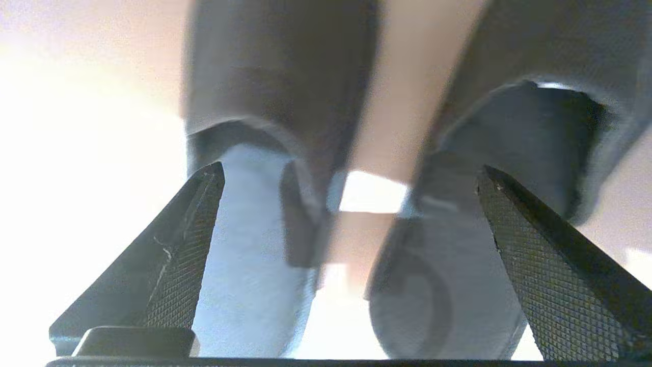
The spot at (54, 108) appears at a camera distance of 8.1 in.
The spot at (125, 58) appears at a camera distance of 8.1 in.
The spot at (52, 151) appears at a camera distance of 8.1 in.
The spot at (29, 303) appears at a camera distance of 10.8 in.
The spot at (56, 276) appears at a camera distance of 10.6 in.
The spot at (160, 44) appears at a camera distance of 8.0 in.
